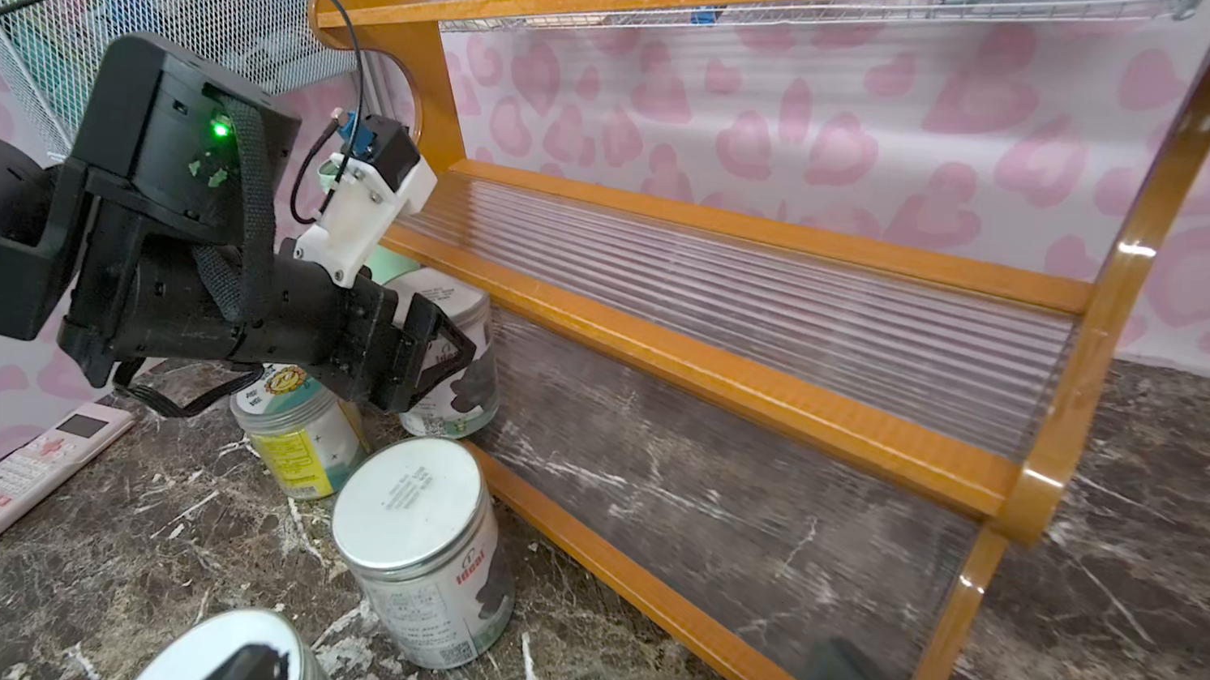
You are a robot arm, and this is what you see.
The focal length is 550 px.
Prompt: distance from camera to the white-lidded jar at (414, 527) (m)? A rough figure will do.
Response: 0.28 m.

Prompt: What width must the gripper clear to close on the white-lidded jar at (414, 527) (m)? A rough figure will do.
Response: 0.08 m.

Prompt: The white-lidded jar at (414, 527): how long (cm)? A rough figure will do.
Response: 13 cm.

